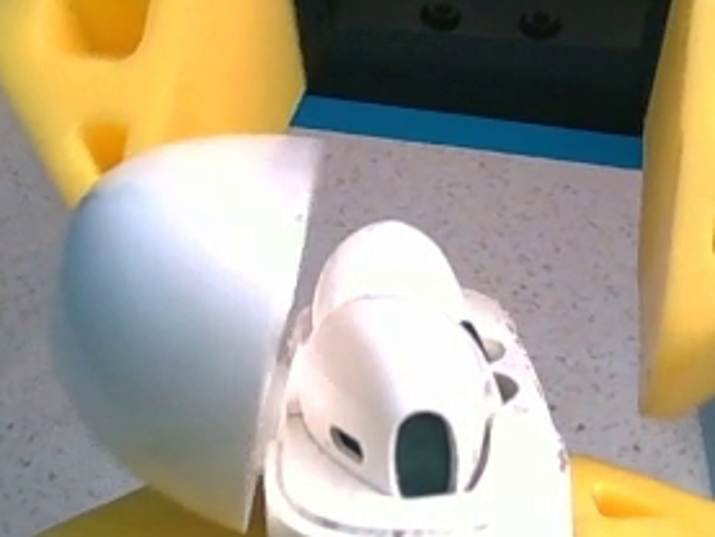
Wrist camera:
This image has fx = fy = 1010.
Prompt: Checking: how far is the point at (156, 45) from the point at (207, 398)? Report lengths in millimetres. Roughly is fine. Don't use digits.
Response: Forty-six millimetres

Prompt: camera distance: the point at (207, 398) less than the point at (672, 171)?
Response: Yes

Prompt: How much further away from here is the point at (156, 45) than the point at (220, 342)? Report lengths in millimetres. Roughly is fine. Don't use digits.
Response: Thirty-five millimetres

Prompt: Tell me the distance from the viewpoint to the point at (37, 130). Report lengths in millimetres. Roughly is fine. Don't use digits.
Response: Ninety-seven millimetres

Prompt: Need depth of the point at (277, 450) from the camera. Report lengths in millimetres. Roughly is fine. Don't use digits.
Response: Sixty-eight millimetres

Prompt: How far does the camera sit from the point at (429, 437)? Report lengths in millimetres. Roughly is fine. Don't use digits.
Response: Sixty-three millimetres

